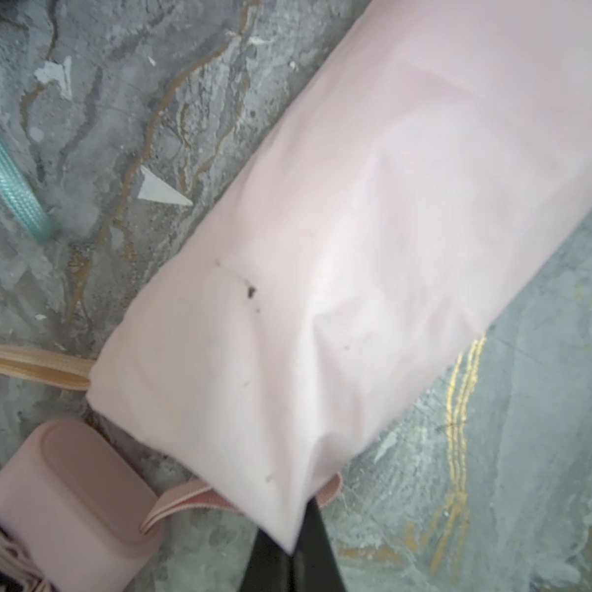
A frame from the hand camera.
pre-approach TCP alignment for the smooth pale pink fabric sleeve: right: 44 mm / up: 90 mm
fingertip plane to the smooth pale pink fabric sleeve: 27 mm
